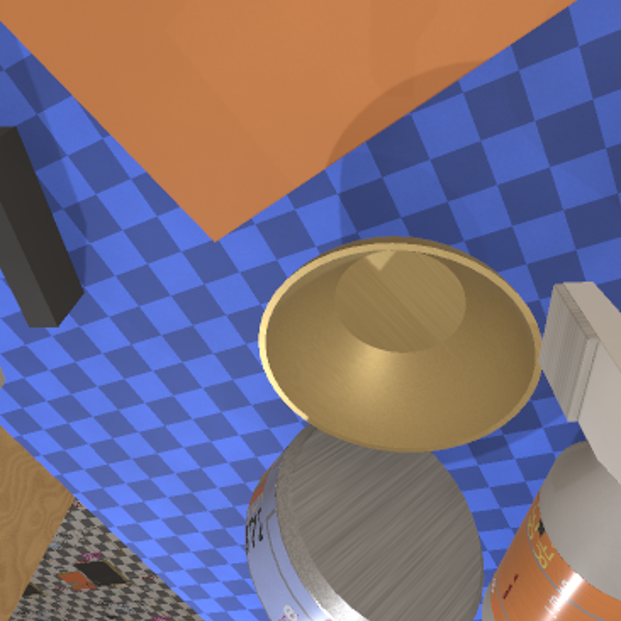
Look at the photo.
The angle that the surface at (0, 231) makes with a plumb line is 90°.
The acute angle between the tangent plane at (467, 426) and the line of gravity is 20°.
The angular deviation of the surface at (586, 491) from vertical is 14°.
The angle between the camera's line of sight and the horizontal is 50°.
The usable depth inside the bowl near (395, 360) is 28 millimetres.
